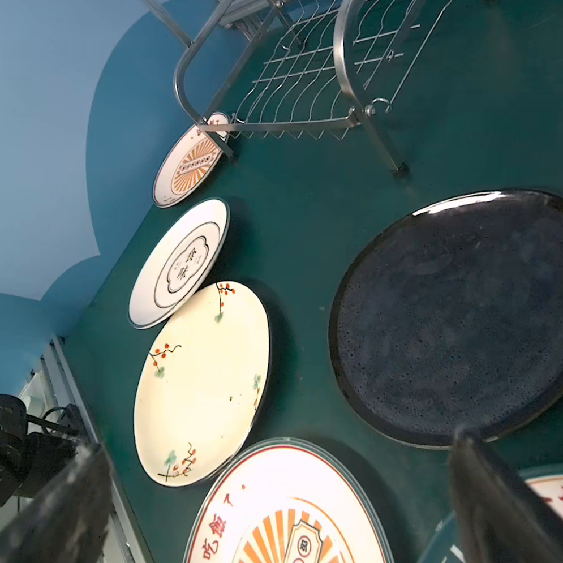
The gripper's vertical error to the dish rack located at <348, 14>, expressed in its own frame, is 10.2 centimetres up.
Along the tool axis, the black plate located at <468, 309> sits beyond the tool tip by 15.6 centimetres.
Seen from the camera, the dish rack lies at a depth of 30.0 centimetres.
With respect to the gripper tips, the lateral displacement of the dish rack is 6.5 centimetres right.
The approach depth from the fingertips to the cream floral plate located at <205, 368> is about 25.3 centimetres.
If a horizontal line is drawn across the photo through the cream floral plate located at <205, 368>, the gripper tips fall below it.
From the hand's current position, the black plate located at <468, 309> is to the right.
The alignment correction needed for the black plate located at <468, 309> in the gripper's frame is 14.2 centimetres right and 7.2 centimetres down.
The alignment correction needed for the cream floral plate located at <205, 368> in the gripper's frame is 6.7 centimetres left and 21.4 centimetres down.
